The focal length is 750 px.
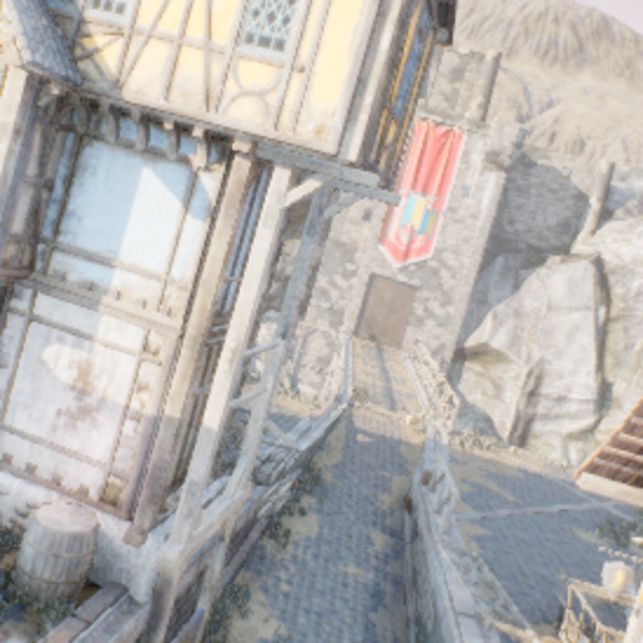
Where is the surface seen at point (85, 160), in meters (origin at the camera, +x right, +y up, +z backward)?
(-3.65, 2.51, -11.23)

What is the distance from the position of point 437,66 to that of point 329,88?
41865 millimetres

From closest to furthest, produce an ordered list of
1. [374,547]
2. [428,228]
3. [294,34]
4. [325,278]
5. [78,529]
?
1. [294,34]
2. [78,529]
3. [428,228]
4. [374,547]
5. [325,278]

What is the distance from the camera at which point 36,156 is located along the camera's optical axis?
424 inches

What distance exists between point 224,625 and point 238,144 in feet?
33.0

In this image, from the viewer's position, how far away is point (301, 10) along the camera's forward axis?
9806 mm

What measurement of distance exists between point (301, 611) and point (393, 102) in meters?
11.0

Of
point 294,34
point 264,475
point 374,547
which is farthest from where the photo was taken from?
point 374,547

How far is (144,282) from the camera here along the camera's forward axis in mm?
11170

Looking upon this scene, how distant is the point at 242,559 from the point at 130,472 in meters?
6.61

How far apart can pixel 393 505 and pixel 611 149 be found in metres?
65.9

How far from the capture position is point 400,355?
43372 millimetres

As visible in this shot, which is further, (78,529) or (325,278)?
(325,278)

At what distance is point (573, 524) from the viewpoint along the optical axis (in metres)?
21.7

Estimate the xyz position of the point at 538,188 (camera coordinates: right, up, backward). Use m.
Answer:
(13.51, 8.50, -47.19)

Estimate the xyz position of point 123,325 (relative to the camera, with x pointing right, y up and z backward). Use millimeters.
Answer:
(-3023, -12, -11285)

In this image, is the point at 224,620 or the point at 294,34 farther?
the point at 224,620

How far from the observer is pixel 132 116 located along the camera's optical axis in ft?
34.5

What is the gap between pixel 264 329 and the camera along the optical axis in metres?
46.8

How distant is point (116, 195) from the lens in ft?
36.7

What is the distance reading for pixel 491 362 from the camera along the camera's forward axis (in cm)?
4542

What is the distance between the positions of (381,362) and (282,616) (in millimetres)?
23266

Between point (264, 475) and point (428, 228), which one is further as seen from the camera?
point (264, 475)
